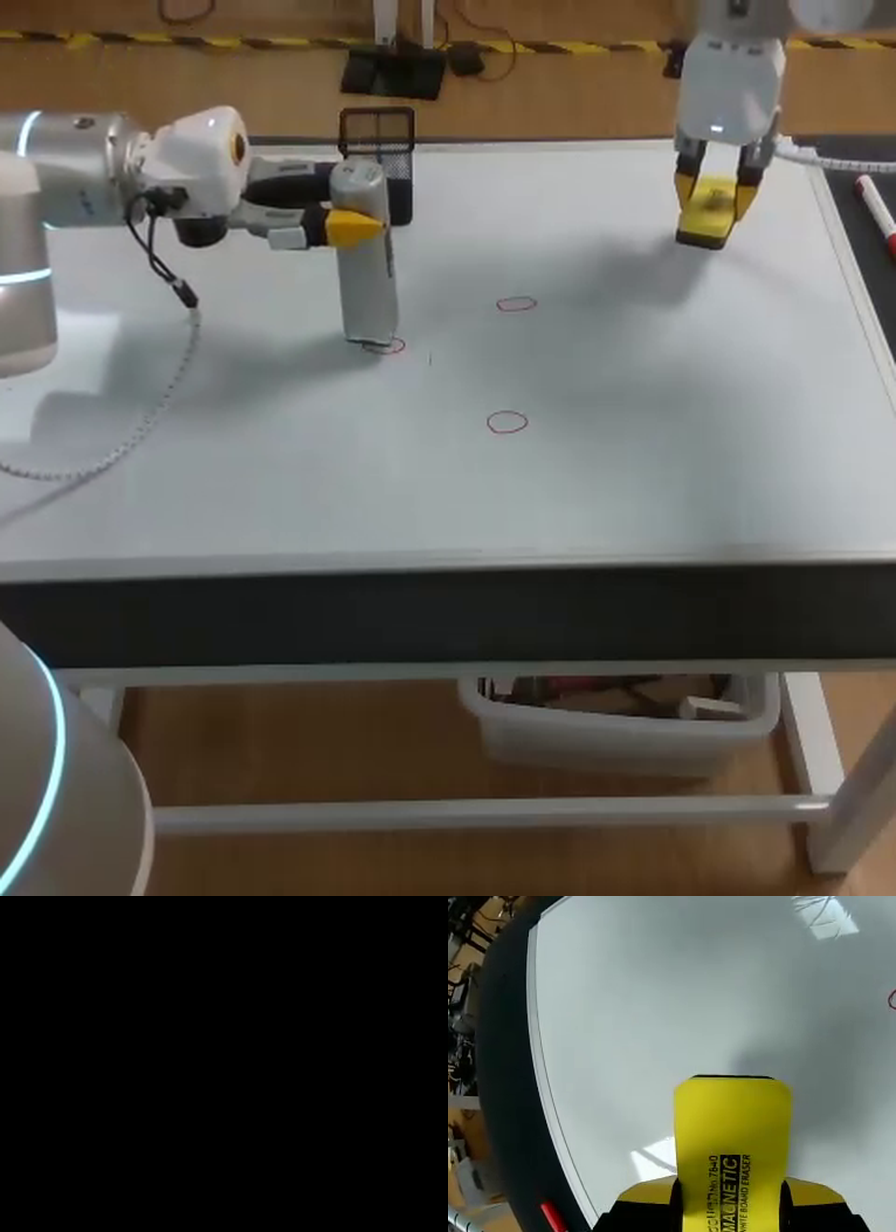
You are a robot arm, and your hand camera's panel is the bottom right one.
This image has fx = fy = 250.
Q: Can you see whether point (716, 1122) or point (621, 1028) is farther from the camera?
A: point (621, 1028)
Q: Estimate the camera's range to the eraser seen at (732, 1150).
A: 0.092 m
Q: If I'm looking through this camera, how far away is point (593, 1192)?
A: 0.202 m
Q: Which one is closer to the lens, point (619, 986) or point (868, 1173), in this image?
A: point (868, 1173)
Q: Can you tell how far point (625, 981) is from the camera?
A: 0.219 m
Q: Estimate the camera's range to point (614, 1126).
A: 0.202 m
